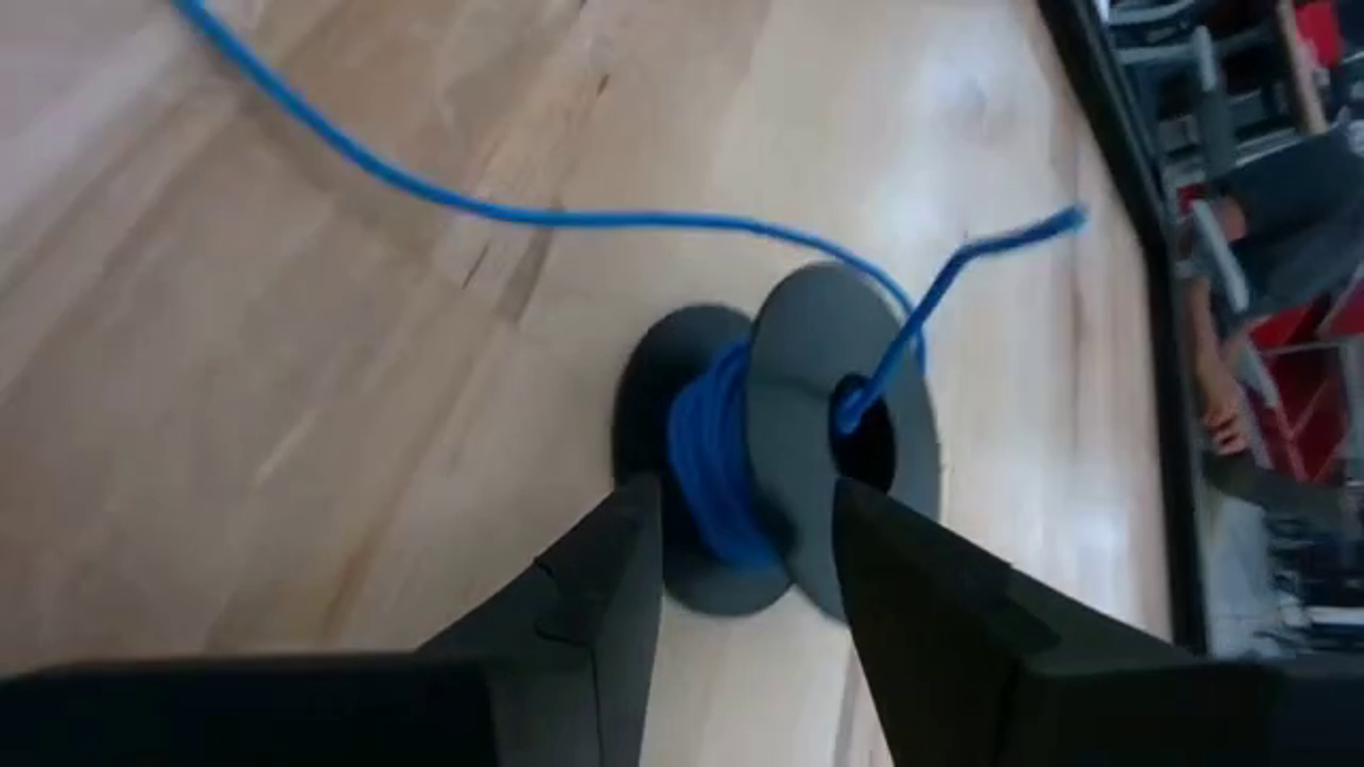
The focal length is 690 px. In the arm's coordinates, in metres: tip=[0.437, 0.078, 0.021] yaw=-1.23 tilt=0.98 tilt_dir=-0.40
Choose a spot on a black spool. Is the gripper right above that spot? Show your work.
Black spool: at (825, 327)
Spot straight below the gripper: (751, 504)
Offset right in the picture ≈ 0.009 m
Offset up in the picture ≈ 0.031 m
Picture right, in the arm's axes = (cos(yaw), sin(yaw)) = (cos(-1.23), sin(-1.23)) = (0.334, -0.942)
Picture up, in the arm's axes = (-sin(yaw), cos(yaw)) = (0.942, 0.334)
Move = offset right × picture right + offset up × picture up = 0.009 × (0.334, -0.942) + 0.031 × (0.942, 0.334) = (0.032, 0.002) m
New position = tip + move = (0.437, 0.078) + (0.032, 0.002) = (0.469, 0.080) m
Distance to move = √(0.032² + 0.002²) = 0.032 m
Lined up (within 0.02 m)? 0.032 ≥ 0.02, so no
